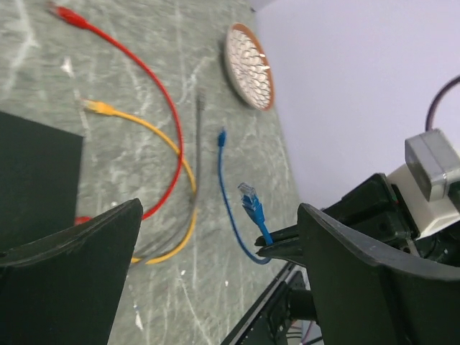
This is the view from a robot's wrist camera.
Q: How far left or right of the fingertips is the red plug near <65, 14>?
A: Measured sideways from the fingers, the position of the red plug near <65, 14> is 7 in to the left.
Q: How far away along the pointing direction is the red plug near <65, 14> from the gripper fingertips?
A: Projected onto the approach axis, the distance from the fingertips to the red plug near <65, 14> comes to 10 in.
